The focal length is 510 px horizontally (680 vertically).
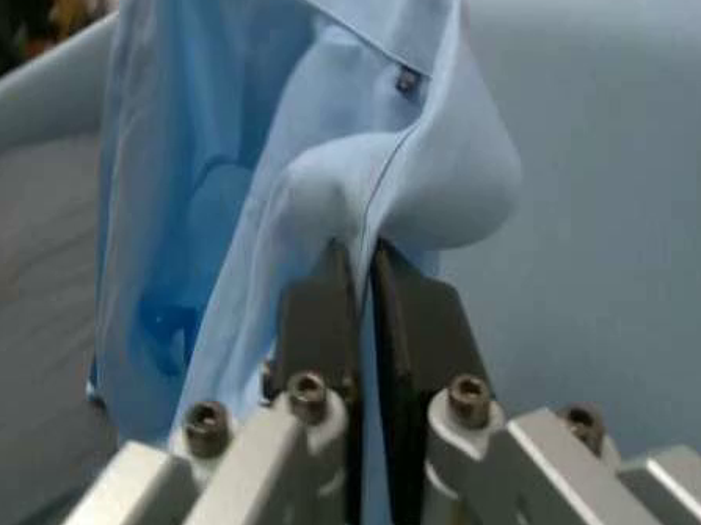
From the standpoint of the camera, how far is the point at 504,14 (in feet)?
1.944

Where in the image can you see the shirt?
(289, 105)

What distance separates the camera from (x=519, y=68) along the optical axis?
579 mm

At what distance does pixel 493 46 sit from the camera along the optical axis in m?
0.599

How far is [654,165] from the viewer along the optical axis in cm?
47.9

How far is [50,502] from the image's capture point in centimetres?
46.5

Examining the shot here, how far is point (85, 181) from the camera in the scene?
1.043m
